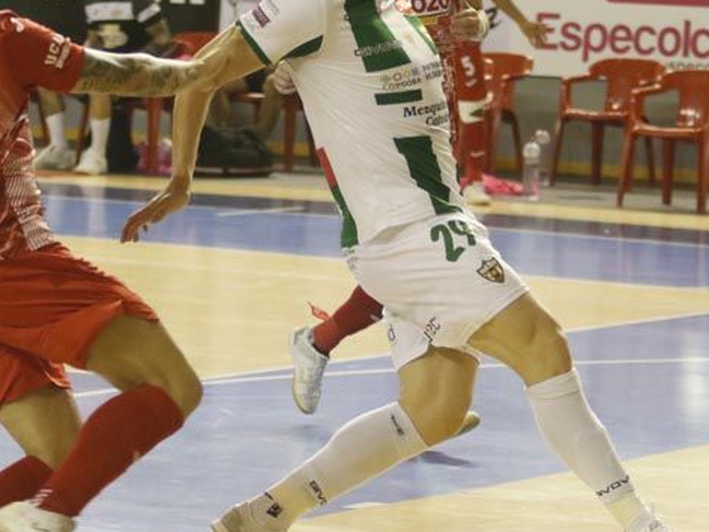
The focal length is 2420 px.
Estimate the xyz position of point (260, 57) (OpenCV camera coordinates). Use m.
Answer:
(-0.26, -0.57, 6.69)

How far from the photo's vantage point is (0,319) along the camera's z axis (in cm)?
612

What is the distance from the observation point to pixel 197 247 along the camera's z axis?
16.5 m

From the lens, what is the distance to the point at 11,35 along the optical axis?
605cm

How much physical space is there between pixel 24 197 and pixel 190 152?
0.67m

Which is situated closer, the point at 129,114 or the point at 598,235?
the point at 598,235

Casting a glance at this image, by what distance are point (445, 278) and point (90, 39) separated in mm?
16082

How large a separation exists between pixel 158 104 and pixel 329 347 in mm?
13117

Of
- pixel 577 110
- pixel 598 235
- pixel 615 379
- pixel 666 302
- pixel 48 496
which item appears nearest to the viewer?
pixel 48 496

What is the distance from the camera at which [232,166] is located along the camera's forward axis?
2247 centimetres

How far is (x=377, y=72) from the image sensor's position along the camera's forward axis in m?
6.84

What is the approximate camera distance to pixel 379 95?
269 inches

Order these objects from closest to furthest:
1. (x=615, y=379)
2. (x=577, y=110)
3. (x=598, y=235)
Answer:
(x=615, y=379) → (x=598, y=235) → (x=577, y=110)

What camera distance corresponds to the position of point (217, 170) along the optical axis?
73.8 feet

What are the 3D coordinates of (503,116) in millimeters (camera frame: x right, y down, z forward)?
(1412, -1412, 22881)

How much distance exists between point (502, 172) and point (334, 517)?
15614 mm

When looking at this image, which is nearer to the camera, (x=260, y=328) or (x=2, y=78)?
(x=2, y=78)

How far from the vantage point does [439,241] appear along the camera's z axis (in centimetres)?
672

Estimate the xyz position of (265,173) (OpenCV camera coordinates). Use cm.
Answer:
(-84, -87, 2275)

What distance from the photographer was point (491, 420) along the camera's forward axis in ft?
33.3

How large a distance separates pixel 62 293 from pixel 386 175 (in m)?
1.13

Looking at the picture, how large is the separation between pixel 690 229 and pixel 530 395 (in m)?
12.7
